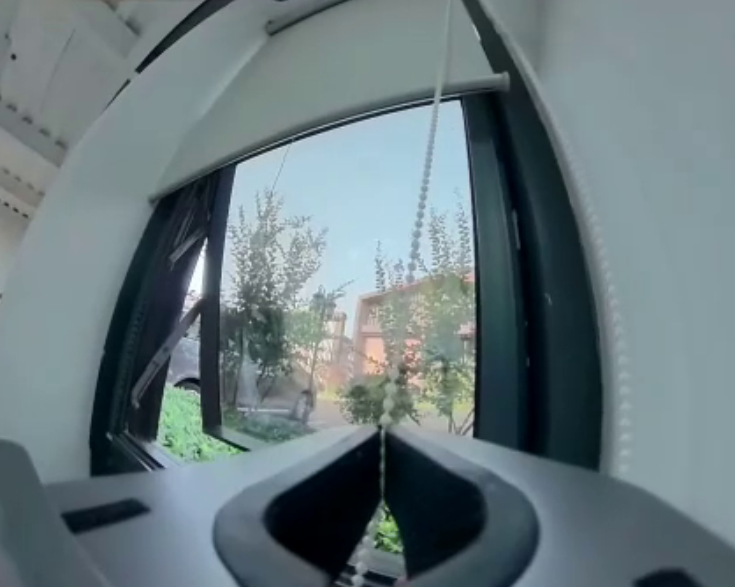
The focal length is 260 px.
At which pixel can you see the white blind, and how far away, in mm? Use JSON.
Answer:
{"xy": [349, 46], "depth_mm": 427}

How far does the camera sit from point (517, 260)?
8.85 inches

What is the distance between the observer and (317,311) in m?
0.517

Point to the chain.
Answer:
(424, 202)

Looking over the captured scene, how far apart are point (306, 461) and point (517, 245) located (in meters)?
0.246

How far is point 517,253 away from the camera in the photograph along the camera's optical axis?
22.7cm

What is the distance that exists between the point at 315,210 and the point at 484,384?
48.2 centimetres

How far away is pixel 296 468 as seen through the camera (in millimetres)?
66

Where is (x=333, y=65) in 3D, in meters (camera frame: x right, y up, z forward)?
(-0.072, 0.435, 0.415)

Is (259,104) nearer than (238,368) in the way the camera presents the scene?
Yes

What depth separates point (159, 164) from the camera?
0.526 metres

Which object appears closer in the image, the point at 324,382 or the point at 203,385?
the point at 324,382

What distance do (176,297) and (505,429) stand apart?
0.708m

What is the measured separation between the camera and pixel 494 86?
0.855 feet

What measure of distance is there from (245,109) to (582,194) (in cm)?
63.9

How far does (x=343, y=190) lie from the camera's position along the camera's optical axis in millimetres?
530

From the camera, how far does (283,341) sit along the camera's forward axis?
1.784 ft

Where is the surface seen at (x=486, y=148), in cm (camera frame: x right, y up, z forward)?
(14.1, 17.5, 27.7)

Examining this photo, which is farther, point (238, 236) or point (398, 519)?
point (238, 236)
